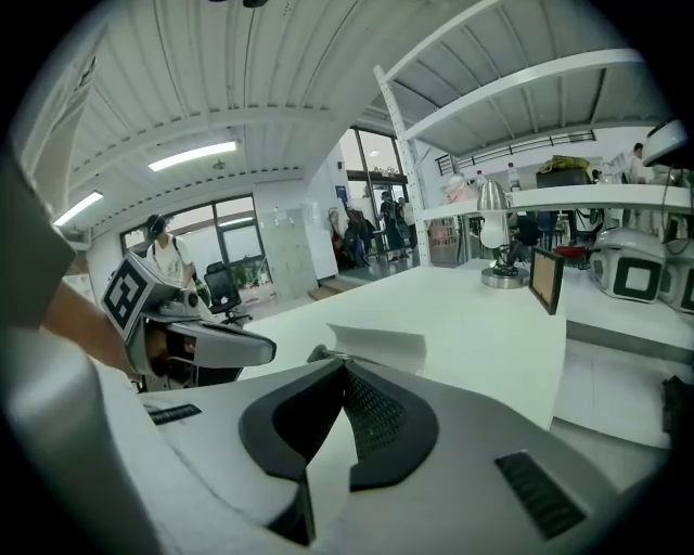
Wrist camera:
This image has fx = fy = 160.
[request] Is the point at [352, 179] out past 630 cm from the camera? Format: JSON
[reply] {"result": false}
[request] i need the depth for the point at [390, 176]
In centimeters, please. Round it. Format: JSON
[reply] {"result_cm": 459}
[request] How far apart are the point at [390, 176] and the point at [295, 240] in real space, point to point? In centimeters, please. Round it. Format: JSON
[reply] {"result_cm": 372}
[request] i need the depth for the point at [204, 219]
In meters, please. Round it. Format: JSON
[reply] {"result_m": 2.78}
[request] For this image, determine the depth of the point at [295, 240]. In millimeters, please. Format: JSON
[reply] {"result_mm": 3153}
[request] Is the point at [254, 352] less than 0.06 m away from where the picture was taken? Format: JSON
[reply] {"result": false}
